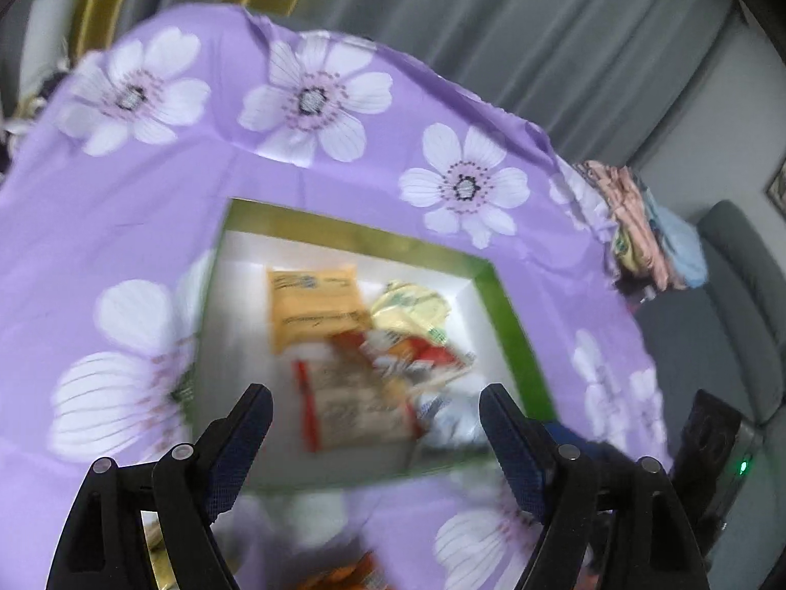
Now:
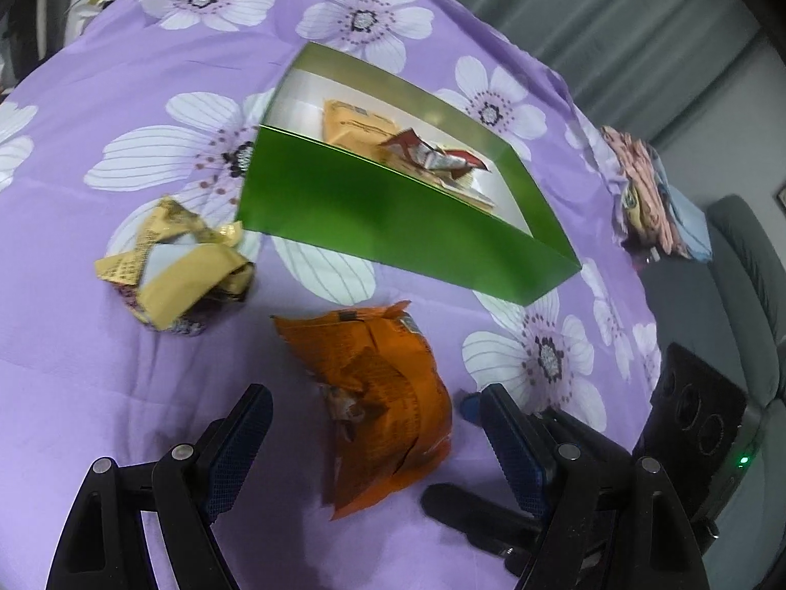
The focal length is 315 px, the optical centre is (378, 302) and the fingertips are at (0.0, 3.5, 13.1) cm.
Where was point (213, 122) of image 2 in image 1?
[148, 339]
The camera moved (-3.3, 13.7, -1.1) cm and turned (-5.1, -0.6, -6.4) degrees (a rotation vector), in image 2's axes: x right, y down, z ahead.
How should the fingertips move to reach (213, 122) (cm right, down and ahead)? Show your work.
In image 1: (148, 339)
Lens distortion: too large to triangulate
Depth ≈ 19.9 cm
Right of the camera ≈ -13.3 cm
Down from the camera ≈ -14.6 cm
Offset = (right, down, depth) - fingertips = (-13.3, -14.6, 19.9) - (0.0, 3.5, 13.1) = (-13.3, -18.1, 6.8) cm
Between the fingers? no
